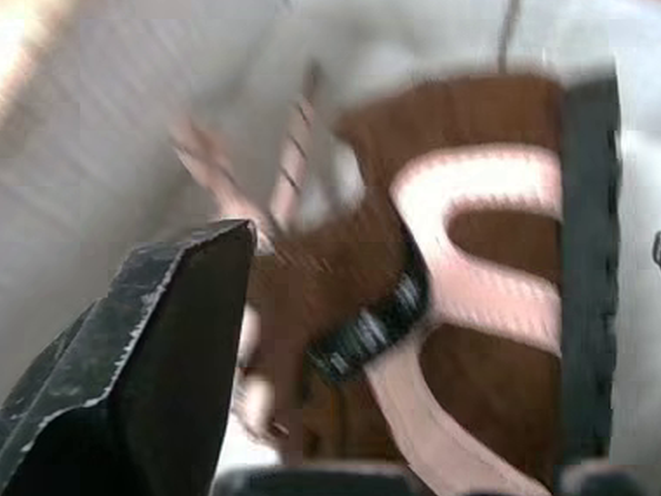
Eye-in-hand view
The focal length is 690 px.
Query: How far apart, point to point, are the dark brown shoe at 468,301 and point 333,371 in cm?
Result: distance from the dark brown shoe at 468,301 to point 333,371 is roughly 2.8 cm
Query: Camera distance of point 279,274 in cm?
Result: The picture puts point 279,274 at a depth of 13.8 cm.
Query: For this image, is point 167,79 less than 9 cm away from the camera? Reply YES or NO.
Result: NO
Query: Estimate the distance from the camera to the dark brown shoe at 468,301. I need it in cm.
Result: The camera depth at the dark brown shoe at 468,301 is 12.1 cm.
